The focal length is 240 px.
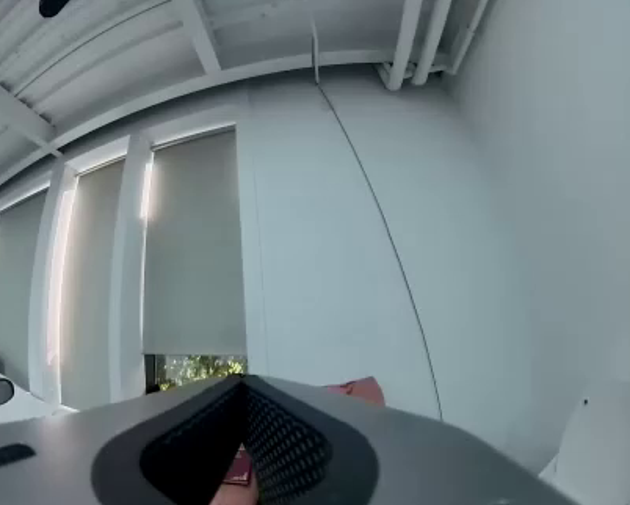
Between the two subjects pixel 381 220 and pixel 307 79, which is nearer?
pixel 381 220

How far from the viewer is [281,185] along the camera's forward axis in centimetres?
128.3

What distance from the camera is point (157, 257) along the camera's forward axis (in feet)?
4.376

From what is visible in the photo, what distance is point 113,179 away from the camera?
1.480 meters

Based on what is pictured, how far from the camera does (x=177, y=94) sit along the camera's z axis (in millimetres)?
1327

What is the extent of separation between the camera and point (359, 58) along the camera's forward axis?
1.393 m

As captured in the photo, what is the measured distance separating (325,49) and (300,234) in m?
1.254

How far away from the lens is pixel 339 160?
1.332 metres

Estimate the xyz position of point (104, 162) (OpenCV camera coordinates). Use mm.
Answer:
(-1835, -872, 1511)

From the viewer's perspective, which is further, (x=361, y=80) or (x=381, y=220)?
(x=361, y=80)

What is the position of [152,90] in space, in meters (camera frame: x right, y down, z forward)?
(-1.077, -1.215, 1.246)

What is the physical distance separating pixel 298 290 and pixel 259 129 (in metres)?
1.037

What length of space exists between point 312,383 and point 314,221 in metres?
0.785

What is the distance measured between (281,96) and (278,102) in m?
0.066

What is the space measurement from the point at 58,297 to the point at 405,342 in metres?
2.499

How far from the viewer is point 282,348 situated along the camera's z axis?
1.062 meters

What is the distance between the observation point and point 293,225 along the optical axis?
1.223m

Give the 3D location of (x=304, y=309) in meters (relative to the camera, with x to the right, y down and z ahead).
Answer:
(-0.042, 0.270, 1.115)

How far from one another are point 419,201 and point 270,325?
0.998 meters

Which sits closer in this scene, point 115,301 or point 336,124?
point 115,301

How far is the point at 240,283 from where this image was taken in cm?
131.3
